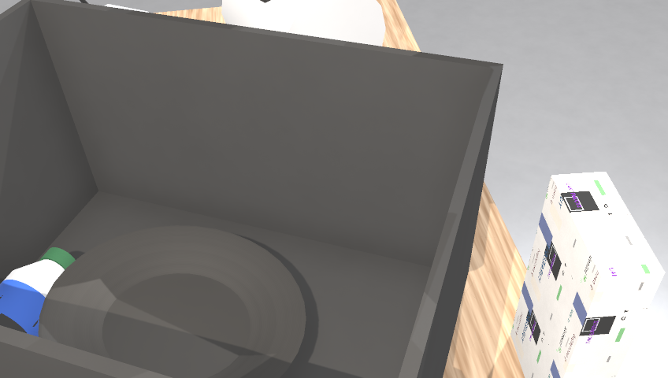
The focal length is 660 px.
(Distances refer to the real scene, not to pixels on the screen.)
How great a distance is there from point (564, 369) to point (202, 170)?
362 mm

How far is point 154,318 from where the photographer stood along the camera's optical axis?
1.724ft

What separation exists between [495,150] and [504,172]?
0.09 metres

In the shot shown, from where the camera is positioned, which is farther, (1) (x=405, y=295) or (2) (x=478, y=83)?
(1) (x=405, y=295)

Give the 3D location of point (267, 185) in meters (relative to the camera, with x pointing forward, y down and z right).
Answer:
(0.607, -0.003, -0.062)

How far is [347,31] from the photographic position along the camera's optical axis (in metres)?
0.57

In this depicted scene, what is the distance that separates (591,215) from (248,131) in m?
0.29

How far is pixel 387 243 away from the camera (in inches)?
23.83

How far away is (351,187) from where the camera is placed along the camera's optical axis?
0.57 metres

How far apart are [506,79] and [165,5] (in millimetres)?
1237

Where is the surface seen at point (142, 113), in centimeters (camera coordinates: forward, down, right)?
(59.9, -6.9, -17.4)

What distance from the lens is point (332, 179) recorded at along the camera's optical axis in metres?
0.57

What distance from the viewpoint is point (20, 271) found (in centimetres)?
54.8

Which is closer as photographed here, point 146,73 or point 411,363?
point 411,363

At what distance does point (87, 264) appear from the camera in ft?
1.77

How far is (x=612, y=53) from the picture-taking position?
2.03m

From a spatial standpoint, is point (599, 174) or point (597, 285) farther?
point (599, 174)

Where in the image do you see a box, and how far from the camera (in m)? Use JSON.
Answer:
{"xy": [584, 282], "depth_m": 0.393}
